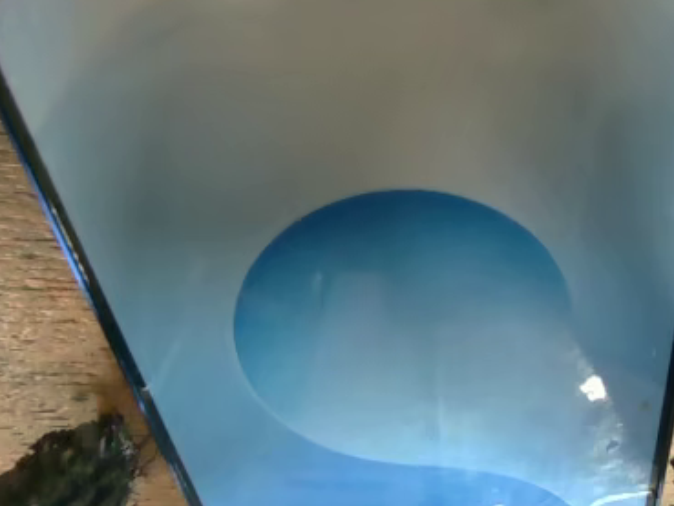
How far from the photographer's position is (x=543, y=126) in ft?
0.221

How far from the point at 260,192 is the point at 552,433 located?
5.8 cm

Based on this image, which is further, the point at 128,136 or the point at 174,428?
the point at 174,428

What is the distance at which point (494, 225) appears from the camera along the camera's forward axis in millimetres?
73

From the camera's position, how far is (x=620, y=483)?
95mm

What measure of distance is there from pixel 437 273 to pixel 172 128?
0.120ft

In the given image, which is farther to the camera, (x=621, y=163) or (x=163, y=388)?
(x=163, y=388)

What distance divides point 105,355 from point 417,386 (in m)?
0.046

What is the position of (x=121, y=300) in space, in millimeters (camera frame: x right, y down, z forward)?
(-29, 6, 84)

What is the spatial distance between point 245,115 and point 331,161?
0.036 feet

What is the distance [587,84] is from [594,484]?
2.66 inches

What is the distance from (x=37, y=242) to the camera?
0.083m

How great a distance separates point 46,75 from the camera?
0.232 ft

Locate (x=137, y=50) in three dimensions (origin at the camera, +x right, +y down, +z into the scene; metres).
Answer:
(-0.021, -0.022, 0.068)

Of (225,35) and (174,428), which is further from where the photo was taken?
(174,428)

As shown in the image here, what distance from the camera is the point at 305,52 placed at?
0.066m

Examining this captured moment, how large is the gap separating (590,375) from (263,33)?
0.212 feet

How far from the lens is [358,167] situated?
71 mm

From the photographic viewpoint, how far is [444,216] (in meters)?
0.073

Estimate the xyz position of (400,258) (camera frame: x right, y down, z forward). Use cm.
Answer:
(0.8, 0.1, 7.7)

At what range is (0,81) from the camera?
0.235 feet
